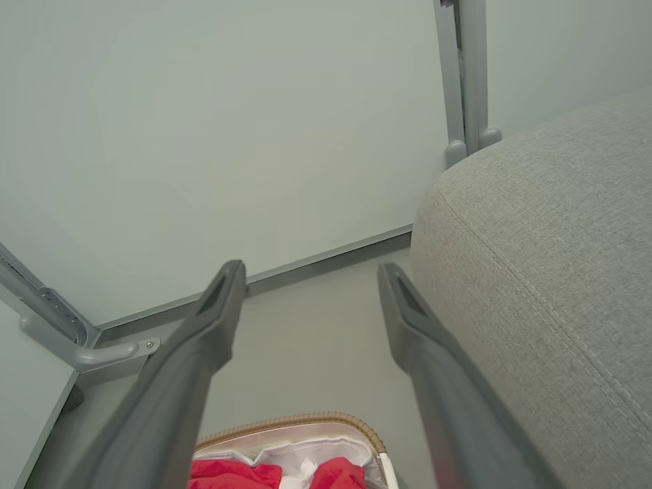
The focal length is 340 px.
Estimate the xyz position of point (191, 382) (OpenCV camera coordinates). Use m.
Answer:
(-0.029, 0.030, 0.069)

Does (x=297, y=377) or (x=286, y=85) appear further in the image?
(x=297, y=377)

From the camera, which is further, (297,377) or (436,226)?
(297,377)

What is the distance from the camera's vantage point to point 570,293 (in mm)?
234

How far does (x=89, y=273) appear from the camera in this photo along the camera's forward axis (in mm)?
719

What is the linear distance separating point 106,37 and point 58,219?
378 mm

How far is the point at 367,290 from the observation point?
2.456 feet

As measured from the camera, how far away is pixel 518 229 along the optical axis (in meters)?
0.29

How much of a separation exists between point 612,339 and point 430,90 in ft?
1.70

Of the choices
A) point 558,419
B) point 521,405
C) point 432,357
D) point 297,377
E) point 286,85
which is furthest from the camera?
point 297,377

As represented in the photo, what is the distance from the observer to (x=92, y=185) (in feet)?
1.99

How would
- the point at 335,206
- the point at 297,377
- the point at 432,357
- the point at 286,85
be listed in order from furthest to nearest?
the point at 335,206 → the point at 297,377 → the point at 286,85 → the point at 432,357

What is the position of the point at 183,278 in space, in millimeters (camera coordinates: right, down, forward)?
(-340, 83, 765)

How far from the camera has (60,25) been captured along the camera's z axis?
1.495ft

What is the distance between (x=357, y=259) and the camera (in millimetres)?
838

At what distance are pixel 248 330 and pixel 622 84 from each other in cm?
89.7

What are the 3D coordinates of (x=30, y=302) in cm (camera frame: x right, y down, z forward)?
(-66.2, 13.1, 67.7)

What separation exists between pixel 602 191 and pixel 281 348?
1.916 ft

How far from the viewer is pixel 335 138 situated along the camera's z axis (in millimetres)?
628

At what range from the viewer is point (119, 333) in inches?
33.97

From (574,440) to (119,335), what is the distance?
98.0 centimetres

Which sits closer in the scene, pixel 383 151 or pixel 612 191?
pixel 612 191

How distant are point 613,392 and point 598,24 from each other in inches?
26.33
